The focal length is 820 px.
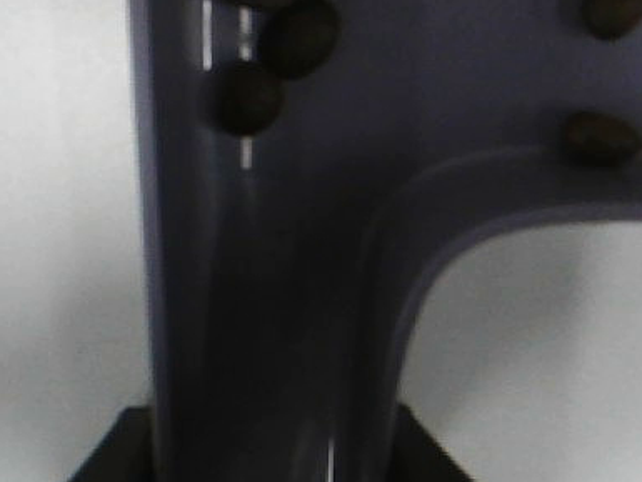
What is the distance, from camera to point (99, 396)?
0.137 meters

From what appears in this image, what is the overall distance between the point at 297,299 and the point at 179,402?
0.025 metres

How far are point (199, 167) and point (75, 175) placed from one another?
0.067 ft

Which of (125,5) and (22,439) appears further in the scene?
(22,439)

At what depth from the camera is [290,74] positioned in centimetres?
11.2

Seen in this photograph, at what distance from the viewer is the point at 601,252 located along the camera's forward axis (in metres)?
0.135

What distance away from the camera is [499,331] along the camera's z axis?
139 millimetres

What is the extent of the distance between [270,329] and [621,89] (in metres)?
0.062

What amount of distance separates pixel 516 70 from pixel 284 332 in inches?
2.02

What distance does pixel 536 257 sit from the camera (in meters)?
0.135

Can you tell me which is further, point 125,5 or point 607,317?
point 607,317

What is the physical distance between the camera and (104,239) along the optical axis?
0.128m

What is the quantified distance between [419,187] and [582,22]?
1.24 inches

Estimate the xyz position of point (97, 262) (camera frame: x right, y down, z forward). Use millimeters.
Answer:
(-36, 3, 129)

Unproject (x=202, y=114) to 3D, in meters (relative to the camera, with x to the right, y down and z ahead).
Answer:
(-0.017, -0.018, 0.116)

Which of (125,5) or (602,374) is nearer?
(125,5)

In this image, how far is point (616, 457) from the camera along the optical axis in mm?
150

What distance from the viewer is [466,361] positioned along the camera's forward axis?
0.141m

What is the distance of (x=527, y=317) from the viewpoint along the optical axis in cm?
13.9

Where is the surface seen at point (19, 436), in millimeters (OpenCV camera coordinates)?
(-52, 34, 139)
